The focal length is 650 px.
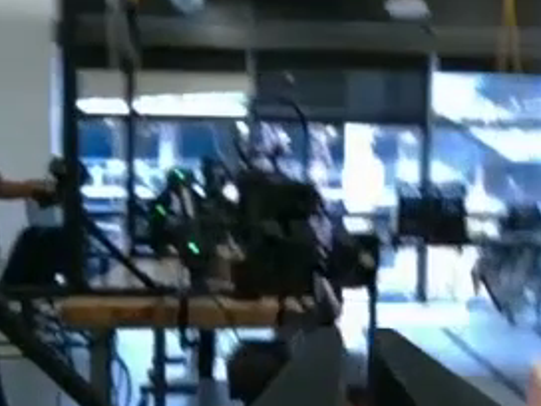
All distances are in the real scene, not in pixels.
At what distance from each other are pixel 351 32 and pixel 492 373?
8.307ft

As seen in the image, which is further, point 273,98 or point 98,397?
point 273,98

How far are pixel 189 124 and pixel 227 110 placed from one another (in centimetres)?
32.6

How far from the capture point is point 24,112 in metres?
4.054

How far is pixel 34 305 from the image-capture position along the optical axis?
1.848 m

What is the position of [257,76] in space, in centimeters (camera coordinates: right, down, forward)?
(-8.1, -88.0, 462.8)

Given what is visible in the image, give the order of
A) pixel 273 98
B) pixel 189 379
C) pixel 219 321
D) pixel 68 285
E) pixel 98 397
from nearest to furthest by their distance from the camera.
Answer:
pixel 98 397 → pixel 219 321 → pixel 68 285 → pixel 189 379 → pixel 273 98

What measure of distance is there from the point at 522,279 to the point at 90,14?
341.8 centimetres

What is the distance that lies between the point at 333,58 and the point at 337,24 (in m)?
0.242

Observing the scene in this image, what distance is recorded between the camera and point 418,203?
14.393ft

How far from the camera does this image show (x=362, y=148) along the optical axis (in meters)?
4.645

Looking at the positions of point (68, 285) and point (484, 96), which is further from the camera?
point (484, 96)

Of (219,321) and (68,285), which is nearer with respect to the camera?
(219,321)

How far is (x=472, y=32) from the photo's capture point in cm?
469.0

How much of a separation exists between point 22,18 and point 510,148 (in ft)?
11.146

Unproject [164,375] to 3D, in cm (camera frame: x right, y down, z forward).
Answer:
(-52.1, 85.1, 316.3)

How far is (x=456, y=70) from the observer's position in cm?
468.9

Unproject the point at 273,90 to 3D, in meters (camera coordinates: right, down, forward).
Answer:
(0.030, -0.785, 4.627)

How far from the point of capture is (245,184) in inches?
28.17

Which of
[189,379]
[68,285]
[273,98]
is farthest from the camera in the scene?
[273,98]

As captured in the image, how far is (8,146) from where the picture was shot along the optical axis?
4034 millimetres

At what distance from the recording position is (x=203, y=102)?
179.12 inches

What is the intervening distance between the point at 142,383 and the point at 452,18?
3.323 metres
